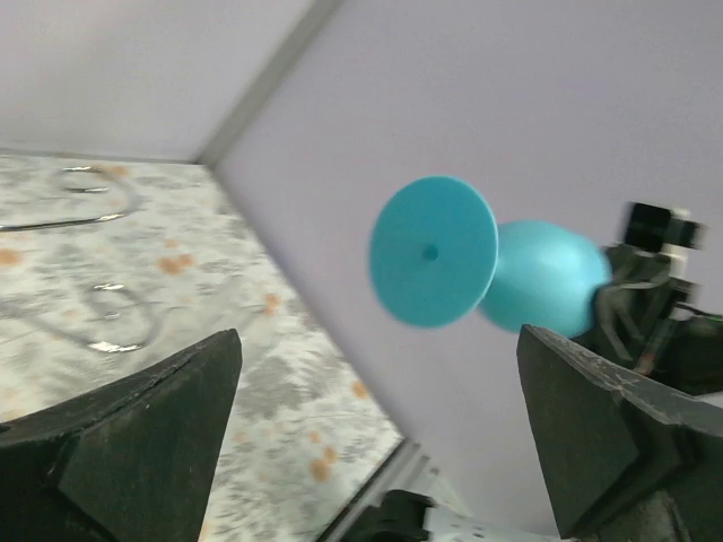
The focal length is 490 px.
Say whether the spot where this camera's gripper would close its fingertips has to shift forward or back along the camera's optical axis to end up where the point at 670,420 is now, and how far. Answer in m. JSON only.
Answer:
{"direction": "back", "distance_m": 0.077}

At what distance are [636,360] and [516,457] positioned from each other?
1.964 feet

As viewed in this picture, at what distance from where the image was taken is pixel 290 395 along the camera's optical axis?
80.8 cm

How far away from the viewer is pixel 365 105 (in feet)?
2.958

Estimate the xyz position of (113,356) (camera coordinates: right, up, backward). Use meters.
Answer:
(-0.317, -0.110, -0.636)

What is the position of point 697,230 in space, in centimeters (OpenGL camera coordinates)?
(27.2, 3.3, -37.5)

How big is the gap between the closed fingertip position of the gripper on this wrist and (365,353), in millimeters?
846

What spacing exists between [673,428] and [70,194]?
85.9 cm

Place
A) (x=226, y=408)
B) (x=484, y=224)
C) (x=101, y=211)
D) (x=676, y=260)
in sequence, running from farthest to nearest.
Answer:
1. (x=101, y=211)
2. (x=676, y=260)
3. (x=484, y=224)
4. (x=226, y=408)

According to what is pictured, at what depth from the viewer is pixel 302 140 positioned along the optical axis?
3.200 feet

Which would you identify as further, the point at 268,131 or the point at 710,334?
the point at 268,131

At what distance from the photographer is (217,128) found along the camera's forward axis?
1.023 metres

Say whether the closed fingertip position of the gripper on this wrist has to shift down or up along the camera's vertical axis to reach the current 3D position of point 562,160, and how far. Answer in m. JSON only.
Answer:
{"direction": "up", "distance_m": 0.195}

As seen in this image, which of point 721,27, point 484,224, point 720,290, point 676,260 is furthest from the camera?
point 720,290

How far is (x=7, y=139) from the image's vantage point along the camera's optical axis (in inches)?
28.92

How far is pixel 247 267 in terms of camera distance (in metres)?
0.947

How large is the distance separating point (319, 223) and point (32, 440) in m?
0.929

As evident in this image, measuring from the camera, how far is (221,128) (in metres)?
1.027

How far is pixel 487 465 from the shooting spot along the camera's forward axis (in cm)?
90.1

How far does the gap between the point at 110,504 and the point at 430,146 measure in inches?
32.86

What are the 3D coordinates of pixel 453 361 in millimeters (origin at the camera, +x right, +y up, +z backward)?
(174, -170, -901)

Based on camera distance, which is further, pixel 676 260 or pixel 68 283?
pixel 68 283

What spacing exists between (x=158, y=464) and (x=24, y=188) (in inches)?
30.33

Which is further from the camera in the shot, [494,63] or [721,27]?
[494,63]

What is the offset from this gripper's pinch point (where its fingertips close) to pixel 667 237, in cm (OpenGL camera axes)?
(23.8, 4.7, -22.3)

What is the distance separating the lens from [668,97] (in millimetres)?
668

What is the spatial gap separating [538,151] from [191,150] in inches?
27.28
